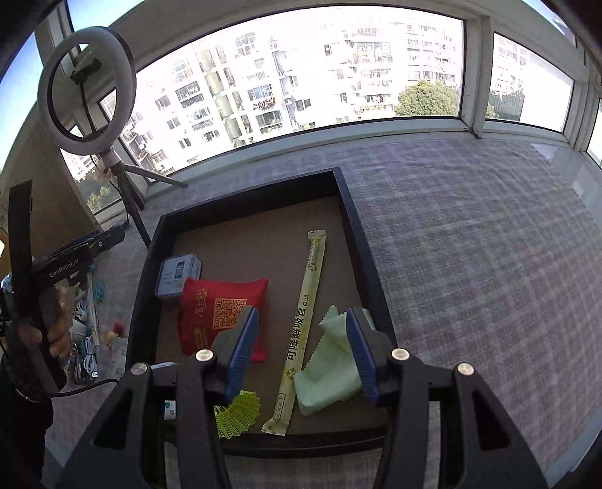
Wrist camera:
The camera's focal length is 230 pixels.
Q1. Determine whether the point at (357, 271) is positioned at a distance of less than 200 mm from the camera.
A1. No

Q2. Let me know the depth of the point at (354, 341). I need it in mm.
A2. 95

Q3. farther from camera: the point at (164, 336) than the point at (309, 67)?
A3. No

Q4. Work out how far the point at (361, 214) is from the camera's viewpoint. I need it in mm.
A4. 333

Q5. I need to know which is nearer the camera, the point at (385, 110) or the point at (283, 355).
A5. point at (283, 355)

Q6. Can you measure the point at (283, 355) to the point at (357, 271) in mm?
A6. 125

